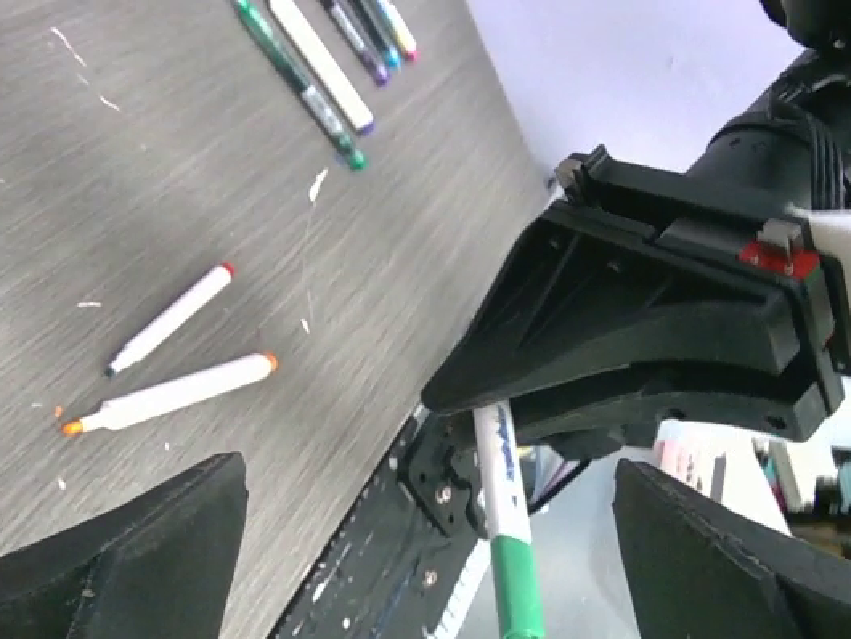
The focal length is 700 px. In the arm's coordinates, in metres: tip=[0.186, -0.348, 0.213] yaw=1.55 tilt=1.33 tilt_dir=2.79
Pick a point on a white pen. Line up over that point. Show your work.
White pen: at (211, 284)
Where the gripper would land: (23, 524)
Offset right in the picture ~ 0.063 m
Offset up in the picture ~ 0.119 m
Picture right, in the arm's axes = (cos(yaw), sin(yaw)) = (cos(1.55), sin(1.55)) = (0.021, 1.000)
Picture up, in the arm's axes = (-sin(yaw), cos(yaw)) = (-1.000, 0.021)
Move = offset right * picture right + offset up * picture up = 0.063 * (0.021, 1.000) + 0.119 * (-1.000, 0.021) = (-0.118, 0.065) m
Target = tip + move = (0.186, -0.348) + (-0.118, 0.065) = (0.068, -0.283) m
Length of the move = sqrt((-0.118)**2 + 0.065**2) = 0.135 m
Lined up to begin with (within 0.02 m)? 0.135 >= 0.02, so no
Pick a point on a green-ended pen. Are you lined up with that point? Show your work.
Green-ended pen: at (498, 464)
Where the gripper would land: (23, 524)
Offset right in the picture ~ 0.070 m
Offset up in the picture ~ 0.014 m
Picture right, in the arm's axes = (cos(yaw), sin(yaw)) = (cos(1.55), sin(1.55)) = (0.021, 1.000)
Picture up, in the arm's axes = (-sin(yaw), cos(yaw)) = (-1.000, 0.021)
Move = offset right * picture right + offset up * picture up = 0.070 * (0.021, 1.000) + 0.014 * (-1.000, 0.021) = (-0.013, 0.070) m
Target = tip + move = (0.186, -0.348) + (-0.013, 0.070) = (0.173, -0.278) m
Length of the move = sqrt((-0.013)**2 + 0.070**2) = 0.071 m
Lined up (within 0.02 m)? 0.071 >= 0.02, so no
